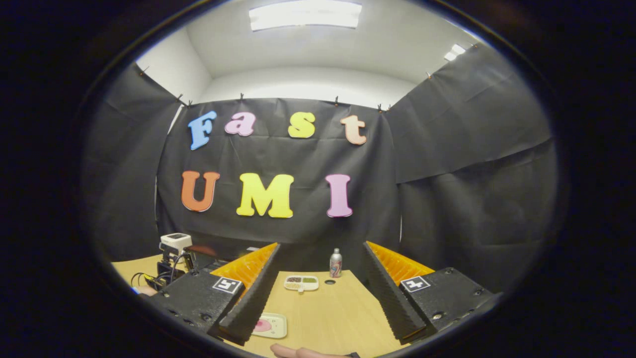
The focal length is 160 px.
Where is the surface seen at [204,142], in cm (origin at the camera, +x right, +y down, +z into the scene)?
(-84.5, -32.4, 92.0)

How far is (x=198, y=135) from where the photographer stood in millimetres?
919

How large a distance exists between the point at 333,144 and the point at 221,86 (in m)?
1.697

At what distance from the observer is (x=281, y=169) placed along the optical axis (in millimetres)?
995

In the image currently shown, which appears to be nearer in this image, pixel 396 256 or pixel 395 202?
pixel 396 256

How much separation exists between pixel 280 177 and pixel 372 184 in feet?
1.984

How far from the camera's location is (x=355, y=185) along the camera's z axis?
100.5cm

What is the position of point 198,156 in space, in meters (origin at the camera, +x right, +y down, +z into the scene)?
(-0.875, -0.203, 0.890)

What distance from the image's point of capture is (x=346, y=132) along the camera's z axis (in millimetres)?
1113

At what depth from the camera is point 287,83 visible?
4.780ft

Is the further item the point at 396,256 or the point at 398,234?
the point at 398,234

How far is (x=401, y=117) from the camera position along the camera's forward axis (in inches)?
39.54

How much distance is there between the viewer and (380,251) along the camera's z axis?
0.415 feet

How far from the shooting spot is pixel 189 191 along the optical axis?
828mm

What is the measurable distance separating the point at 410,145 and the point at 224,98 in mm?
1586

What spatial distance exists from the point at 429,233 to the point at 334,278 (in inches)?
22.63

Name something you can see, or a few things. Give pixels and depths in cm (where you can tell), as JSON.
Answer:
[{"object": "dish", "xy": [301, 282], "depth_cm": 61.3}, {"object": "bottle", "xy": [336, 262], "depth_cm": 69.5}, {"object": "plate", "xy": [279, 325]}]

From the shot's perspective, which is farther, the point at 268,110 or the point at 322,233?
the point at 268,110
